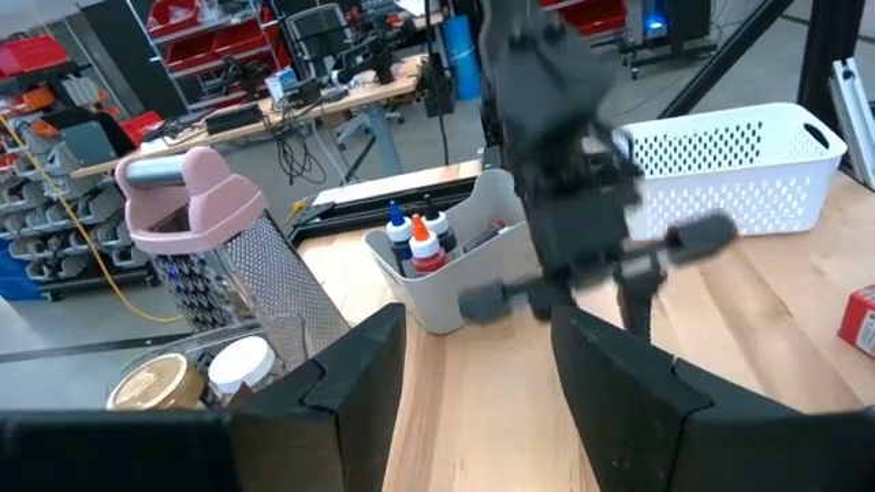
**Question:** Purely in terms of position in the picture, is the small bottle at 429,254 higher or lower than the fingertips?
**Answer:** Higher

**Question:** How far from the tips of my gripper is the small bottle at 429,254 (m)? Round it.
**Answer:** 0.31 meters

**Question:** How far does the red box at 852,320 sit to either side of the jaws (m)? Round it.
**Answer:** Right 0.29 meters

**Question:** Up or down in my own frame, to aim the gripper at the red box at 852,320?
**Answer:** Down

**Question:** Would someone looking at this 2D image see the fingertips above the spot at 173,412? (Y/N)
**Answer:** Y

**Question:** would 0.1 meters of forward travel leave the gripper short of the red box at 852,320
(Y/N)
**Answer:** Y

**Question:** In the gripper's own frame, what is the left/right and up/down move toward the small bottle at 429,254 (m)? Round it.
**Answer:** Left 0.02 meters, down 0.09 meters

